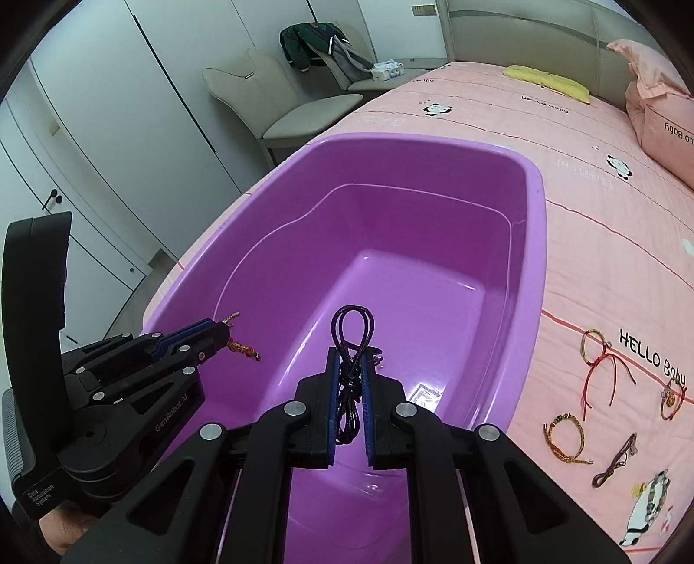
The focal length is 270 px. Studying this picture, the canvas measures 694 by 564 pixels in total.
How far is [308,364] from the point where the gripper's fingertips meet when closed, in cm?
21.4

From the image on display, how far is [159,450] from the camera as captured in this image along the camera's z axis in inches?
2.84

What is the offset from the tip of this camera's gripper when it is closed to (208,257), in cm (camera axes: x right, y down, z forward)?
(-12.7, -7.1, 8.4)

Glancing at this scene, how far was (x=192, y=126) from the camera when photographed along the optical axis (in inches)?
36.33

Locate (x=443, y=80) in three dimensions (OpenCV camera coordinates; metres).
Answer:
(0.414, -0.953, 0.832)

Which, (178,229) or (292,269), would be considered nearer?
(292,269)

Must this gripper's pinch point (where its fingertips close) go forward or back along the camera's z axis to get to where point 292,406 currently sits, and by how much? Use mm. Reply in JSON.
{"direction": "back", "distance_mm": 51}

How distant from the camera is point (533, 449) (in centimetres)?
19.7

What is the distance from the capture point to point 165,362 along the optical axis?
11.6 cm

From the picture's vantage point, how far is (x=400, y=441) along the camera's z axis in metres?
0.069

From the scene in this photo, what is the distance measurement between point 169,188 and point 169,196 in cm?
4.0

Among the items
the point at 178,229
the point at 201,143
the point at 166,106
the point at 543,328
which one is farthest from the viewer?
the point at 178,229

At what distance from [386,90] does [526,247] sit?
1.293 metres

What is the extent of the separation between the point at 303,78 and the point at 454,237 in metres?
1.575

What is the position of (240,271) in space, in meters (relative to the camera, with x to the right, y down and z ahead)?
(-0.107, -0.024, 0.247)

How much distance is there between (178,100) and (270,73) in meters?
0.474

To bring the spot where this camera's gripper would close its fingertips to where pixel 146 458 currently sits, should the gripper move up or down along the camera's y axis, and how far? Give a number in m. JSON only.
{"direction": "down", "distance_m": 0.025}

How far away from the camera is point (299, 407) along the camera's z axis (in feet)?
0.257

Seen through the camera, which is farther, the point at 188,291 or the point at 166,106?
the point at 166,106

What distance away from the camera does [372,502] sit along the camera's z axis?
0.220m

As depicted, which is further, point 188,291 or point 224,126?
point 224,126

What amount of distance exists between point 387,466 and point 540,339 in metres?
0.298

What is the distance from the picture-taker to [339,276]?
1.252 feet

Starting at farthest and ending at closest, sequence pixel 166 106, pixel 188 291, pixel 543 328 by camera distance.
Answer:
pixel 166 106 → pixel 543 328 → pixel 188 291

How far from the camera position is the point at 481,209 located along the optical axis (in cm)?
24.0

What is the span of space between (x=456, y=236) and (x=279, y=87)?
4.251 ft

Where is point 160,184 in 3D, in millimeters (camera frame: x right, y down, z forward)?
(-904, -540, 959)
